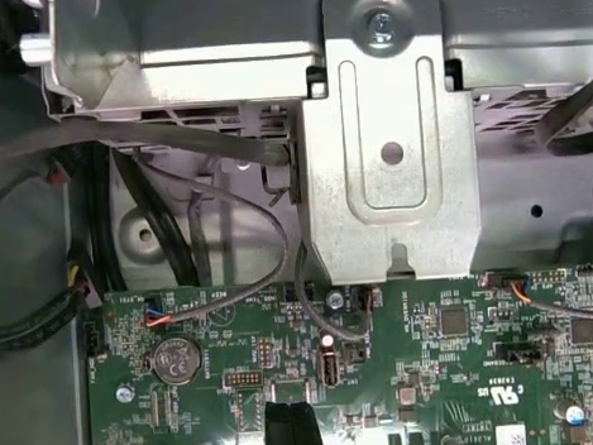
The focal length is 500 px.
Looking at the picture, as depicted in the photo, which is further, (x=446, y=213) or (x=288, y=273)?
(x=288, y=273)

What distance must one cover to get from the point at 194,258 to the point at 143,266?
0.080 ft

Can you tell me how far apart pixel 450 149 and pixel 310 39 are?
5.0cm

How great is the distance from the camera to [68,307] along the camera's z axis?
17.3 cm

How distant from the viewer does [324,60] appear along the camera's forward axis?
0.143 m

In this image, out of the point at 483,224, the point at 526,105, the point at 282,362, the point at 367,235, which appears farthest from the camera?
the point at 483,224

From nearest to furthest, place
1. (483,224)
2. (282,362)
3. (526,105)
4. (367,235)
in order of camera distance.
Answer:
1. (367,235)
2. (526,105)
3. (282,362)
4. (483,224)

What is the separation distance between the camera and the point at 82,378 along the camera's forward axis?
21.3cm

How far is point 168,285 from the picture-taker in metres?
0.233

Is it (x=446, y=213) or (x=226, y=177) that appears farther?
(x=226, y=177)

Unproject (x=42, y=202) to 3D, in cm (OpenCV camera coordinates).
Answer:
(-9.8, -0.7, 18.5)

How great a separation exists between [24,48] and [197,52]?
64 millimetres

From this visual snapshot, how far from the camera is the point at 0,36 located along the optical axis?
0.126m

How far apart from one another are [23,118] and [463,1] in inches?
5.86

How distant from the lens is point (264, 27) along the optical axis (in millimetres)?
140

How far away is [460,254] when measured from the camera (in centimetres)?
14.3

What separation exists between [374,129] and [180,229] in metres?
0.125

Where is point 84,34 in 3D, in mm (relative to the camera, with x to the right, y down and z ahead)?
(-41, -36, 93)

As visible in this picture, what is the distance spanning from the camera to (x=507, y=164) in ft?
0.798

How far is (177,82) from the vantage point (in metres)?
0.139

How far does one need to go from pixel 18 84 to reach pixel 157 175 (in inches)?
3.00

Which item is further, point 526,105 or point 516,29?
point 526,105

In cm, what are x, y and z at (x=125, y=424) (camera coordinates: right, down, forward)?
(-7.5, 8.9, 21.6)
